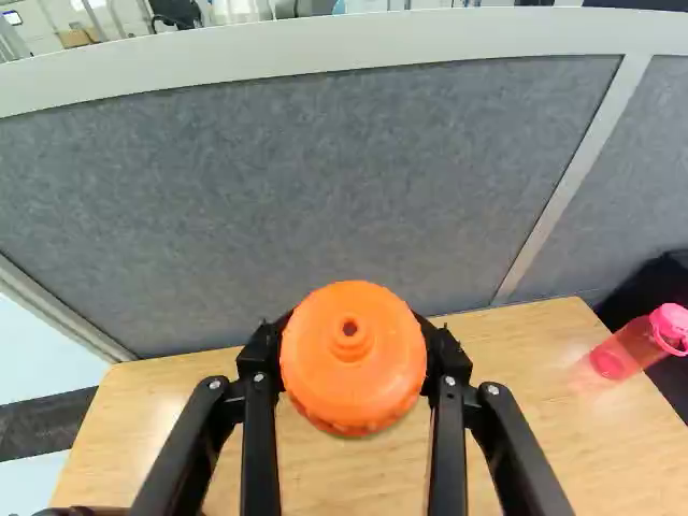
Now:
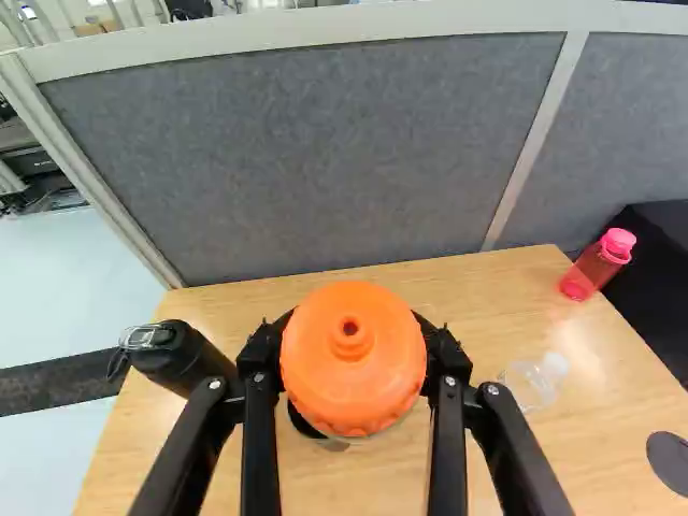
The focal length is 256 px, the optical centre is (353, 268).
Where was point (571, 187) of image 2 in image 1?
[604, 236]
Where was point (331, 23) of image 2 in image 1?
[284, 45]
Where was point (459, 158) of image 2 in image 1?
[470, 212]
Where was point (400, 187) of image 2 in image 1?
[394, 246]
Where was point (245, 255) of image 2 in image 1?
[203, 323]
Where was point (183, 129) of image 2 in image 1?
[89, 192]
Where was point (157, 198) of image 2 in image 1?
[75, 271]
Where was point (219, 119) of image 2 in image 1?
[138, 179]
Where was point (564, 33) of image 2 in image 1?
[621, 57]
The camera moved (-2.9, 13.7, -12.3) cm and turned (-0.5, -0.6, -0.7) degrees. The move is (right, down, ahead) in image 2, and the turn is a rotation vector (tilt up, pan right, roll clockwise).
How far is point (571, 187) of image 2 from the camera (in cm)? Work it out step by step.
Same point in image 1: (604, 236)
Lens distortion: small
With the camera's turn undone = (604, 236) rotated by (0.5, 0.6, 0.7) degrees = (610, 237)
Disparity in y = 237 − 187 = 50 px
Pixels from centre = 237 − 268 = -31 px
Depth = (focal length × move down − pixels from centre × move ahead) / disparity = (256 × 13.7 − (-31) × (-12.3)) / 50 = (3507.2 − 381.3) / 50 = 3125.9 / 50 = 62.5 cm
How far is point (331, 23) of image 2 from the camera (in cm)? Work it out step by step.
Same point in image 1: (284, 45)
Lens distortion: small
With the camera's turn undone = (284, 45) rotated by (0.5, 0.6, 0.7) degrees = (289, 41)
Disparity in x = 289 − 331 = -42 px
Pixels from centre = 289 − 353 = -64 px
Depth = (focal length × move right − pixels from centre × move ahead) / disparity = (256 × (-2.9) − (-64) × (-12.3)) / (-42) = (-742.4 − 787.2) / (-42) = -1529.6 / (-42) = 36.4 cm
